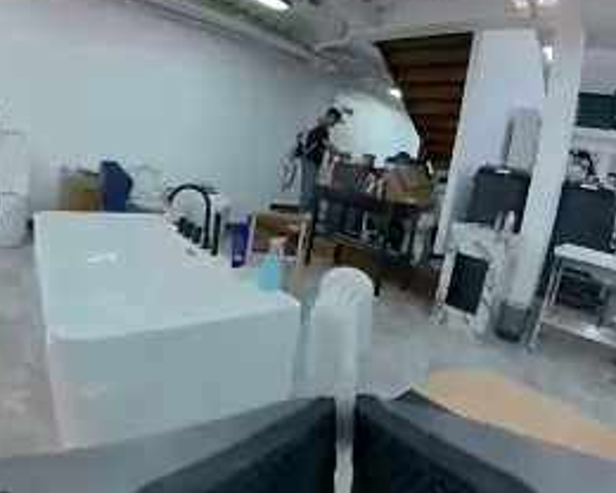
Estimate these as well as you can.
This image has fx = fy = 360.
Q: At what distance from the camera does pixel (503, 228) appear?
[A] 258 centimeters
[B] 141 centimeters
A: [A]
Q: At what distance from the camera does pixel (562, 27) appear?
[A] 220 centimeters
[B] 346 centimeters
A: [A]
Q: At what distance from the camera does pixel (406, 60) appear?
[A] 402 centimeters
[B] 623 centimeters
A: [A]
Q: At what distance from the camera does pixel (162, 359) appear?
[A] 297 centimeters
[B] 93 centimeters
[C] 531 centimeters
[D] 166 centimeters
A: [B]
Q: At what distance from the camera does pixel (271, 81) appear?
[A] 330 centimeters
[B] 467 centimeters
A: [B]
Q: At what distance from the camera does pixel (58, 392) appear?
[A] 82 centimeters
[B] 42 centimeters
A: [A]
